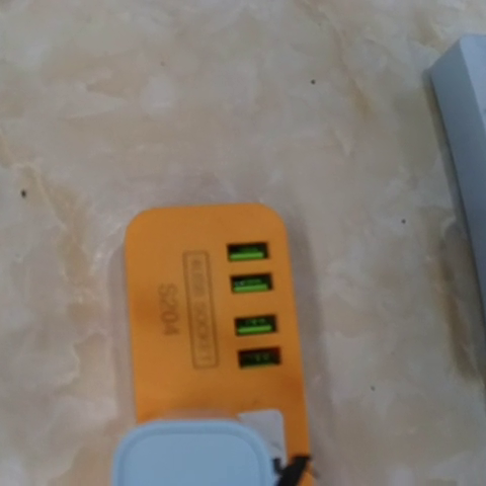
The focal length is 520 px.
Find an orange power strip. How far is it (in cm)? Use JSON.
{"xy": [214, 331], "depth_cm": 14.5}
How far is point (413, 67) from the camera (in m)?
0.215
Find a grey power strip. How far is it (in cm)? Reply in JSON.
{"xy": [464, 75], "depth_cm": 18.9}
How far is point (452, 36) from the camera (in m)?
0.223
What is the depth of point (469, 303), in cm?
19.4
